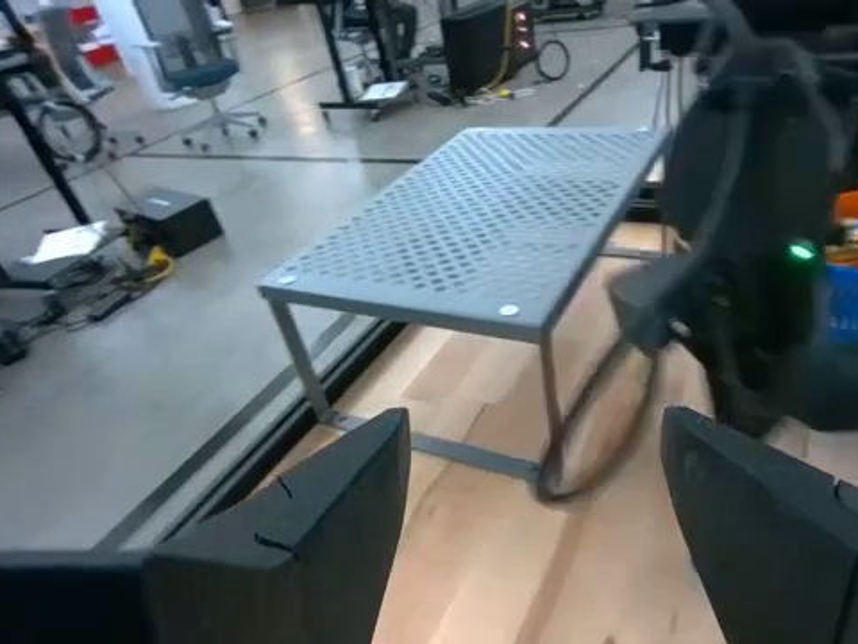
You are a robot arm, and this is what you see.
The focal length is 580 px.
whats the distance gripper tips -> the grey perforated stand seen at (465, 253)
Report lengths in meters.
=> 0.294
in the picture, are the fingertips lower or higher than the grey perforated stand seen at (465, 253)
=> lower
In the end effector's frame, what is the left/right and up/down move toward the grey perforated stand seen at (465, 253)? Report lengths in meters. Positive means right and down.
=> -0.026, 0.032
